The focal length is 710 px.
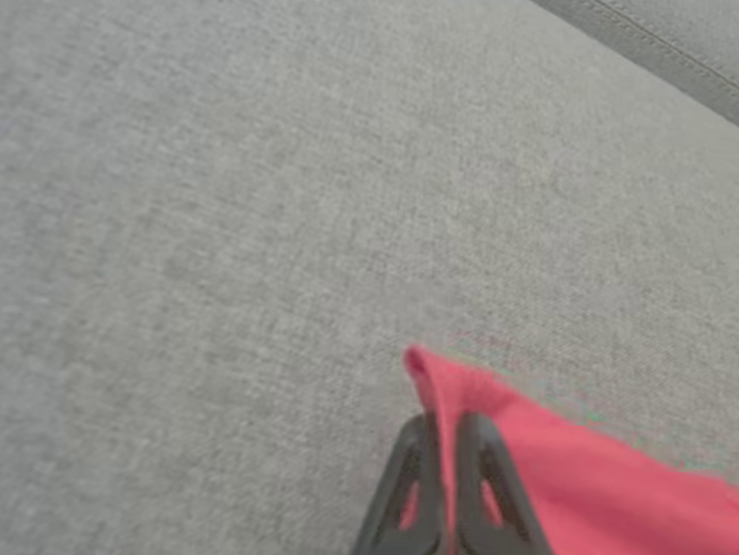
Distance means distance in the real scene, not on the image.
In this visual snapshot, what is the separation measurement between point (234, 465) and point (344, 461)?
19mm

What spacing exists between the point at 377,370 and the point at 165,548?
51 mm

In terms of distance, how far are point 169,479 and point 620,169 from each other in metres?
0.172

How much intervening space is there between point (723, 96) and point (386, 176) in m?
0.389

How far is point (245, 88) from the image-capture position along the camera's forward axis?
6.81 inches

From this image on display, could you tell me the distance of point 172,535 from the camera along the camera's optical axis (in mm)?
104

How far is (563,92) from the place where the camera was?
0.797 feet

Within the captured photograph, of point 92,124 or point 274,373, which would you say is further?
point 92,124

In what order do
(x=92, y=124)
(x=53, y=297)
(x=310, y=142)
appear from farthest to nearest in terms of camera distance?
1. (x=310, y=142)
2. (x=92, y=124)
3. (x=53, y=297)

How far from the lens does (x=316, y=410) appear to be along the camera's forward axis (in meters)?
0.126

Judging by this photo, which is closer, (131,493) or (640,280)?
(131,493)

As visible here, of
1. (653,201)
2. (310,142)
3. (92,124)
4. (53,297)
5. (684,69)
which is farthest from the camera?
(684,69)

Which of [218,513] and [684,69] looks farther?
[684,69]

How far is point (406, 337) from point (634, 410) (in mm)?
58

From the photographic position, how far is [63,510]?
0.101 m

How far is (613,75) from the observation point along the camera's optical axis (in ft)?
0.919

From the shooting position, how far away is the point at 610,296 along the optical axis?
178 mm

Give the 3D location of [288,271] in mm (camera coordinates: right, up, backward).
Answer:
(-15, 1, -143)

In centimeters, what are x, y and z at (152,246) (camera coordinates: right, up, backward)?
(-3.9, 0.5, -13.5)

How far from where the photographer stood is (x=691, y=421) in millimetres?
161

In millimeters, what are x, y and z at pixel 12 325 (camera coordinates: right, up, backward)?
(-55, -8, -116)

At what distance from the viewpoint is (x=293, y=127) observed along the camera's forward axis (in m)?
0.171

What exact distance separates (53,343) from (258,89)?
0.083 m
